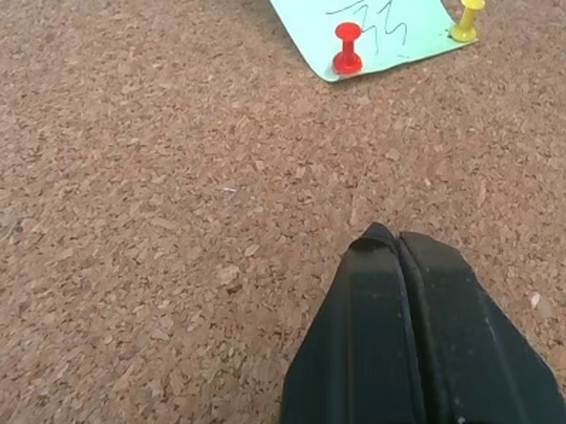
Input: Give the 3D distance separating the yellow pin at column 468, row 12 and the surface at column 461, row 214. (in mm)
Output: about 71 millimeters
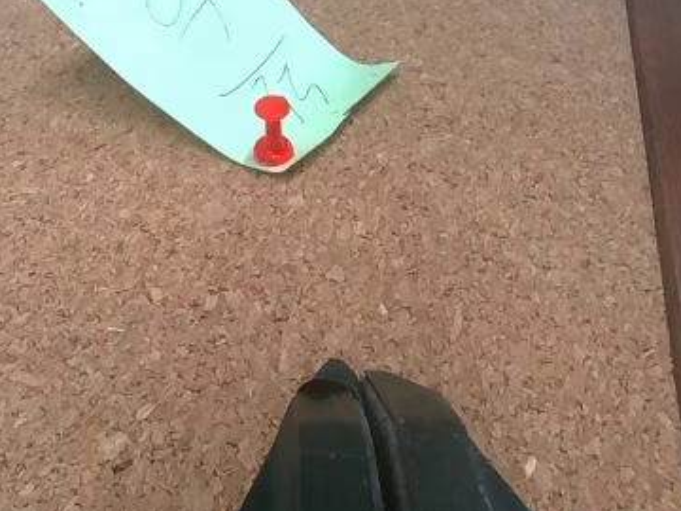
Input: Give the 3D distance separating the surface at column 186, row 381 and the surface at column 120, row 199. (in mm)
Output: about 49 millimeters
